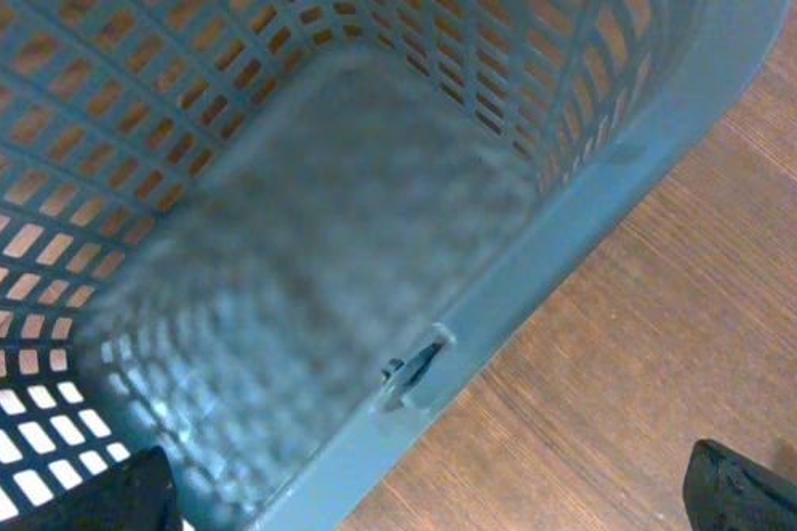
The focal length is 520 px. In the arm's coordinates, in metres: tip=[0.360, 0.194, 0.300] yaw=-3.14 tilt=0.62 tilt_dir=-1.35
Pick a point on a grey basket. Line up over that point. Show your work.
Grey basket: pixel (92, 98)
Where the gripper would land: (494, 394)
Gap right in the picture ~ -0.223 m
Gap up in the picture ~ 0.170 m
Picture right, in the arm's axes = (cos(yaw), sin(yaw)) = (cos(-3.14), sin(-3.14)) = (-1.000, -0.002)
Picture up, in the arm's axes = (-sin(yaw), cos(yaw)) = (0.002, -1.000)
Move = gap right * picture right + gap up * picture up = -0.223 * (-1.000, -0.002) + 0.170 * (0.002, -1.000) = (0.223, -0.170) m
Goal = tip + move = (0.360, 0.194) + (0.223, -0.170) = (0.583, 0.024) m
Distance to move = sqrt(0.223**2 + (-0.170)**2) = 0.280 m
Lined up already (within 0.02 m)? 0.280 >= 0.02, so no
